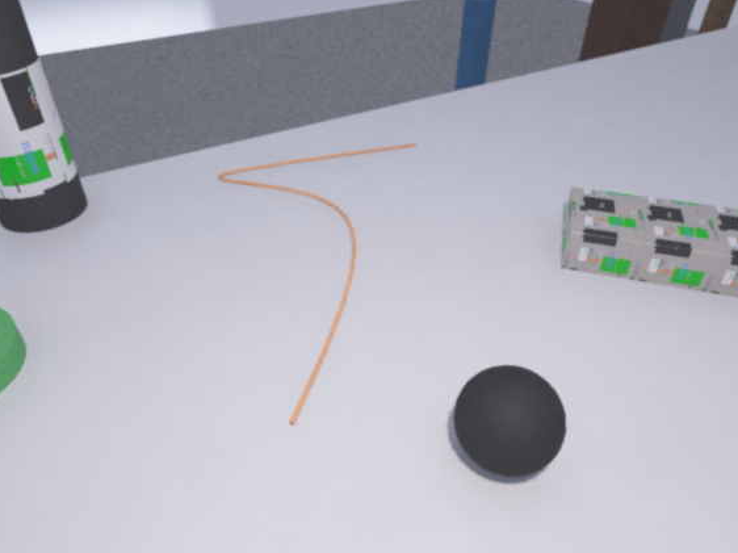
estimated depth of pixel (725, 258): 48.0 cm.
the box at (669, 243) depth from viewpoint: 49.1 cm.
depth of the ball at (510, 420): 31.8 cm.
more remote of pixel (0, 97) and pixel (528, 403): Pixel (0, 97).
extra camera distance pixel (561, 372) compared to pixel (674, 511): 8.6 cm.
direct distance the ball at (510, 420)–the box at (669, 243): 27.0 cm.
